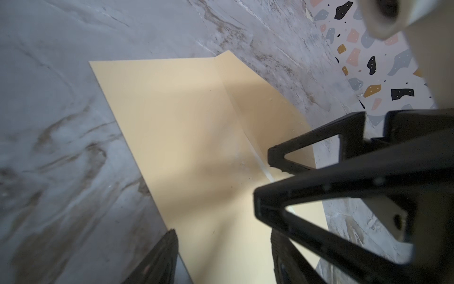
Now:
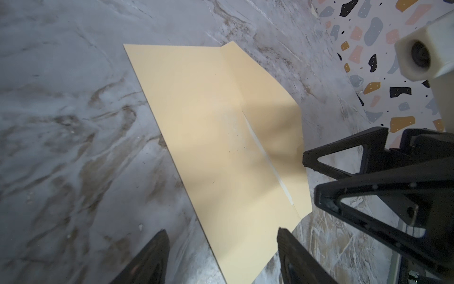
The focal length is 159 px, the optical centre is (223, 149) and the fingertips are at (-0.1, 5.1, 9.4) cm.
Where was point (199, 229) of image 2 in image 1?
out of view
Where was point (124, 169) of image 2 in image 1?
[87, 237]
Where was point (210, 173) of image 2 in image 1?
[209, 219]
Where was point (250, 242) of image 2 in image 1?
out of view
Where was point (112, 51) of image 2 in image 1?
[73, 71]
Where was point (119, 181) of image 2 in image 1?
[79, 257]
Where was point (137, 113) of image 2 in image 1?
[109, 153]
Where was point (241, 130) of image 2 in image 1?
[243, 156]
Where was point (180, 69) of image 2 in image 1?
[165, 88]
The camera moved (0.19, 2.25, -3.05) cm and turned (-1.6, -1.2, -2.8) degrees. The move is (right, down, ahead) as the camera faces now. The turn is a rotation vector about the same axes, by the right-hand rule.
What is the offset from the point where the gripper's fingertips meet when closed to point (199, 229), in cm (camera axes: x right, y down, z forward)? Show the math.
Match in image 1: out of view, so can't triangulate
Estimated depth ~ 12.8 cm
Right of the camera ~ -1.9 cm
Down from the camera ~ 6.0 cm
From the fingertips = (right, down, depth) - fingertips = (-1.9, 6.0, 12.8) - (-0.1, 5.1, 9.4) = (-1.8, 0.9, 3.4) cm
Between the fingers? no
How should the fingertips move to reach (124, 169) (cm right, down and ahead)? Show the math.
Match in image 1: (87, 237)
Lens distortion: small
Corrected for the turn = (87, 237) rotated by (1.6, 1.2, 2.8) degrees = (91, 223)
Parallax in y = 223 - 169 = 54 px
Pixels from centre = 223 - 149 = 74 px
Depth = (focal length * move down - pixels from centre * move ahead) / parallax = (159 * 2.25 - 74 * (-3.05)) / 54 = (357.75 - (-225.7)) / 54 = 583.45 / 54 = 10.8 cm
Right of the camera ~ -6.8 cm
Down from the camera ~ 1.2 cm
From the fingertips = (right, down, depth) - fingertips = (-6.8, 1.2, 10.8) - (-0.1, 5.1, 9.4) = (-6.7, -3.9, 1.4) cm
Between the fingers? no
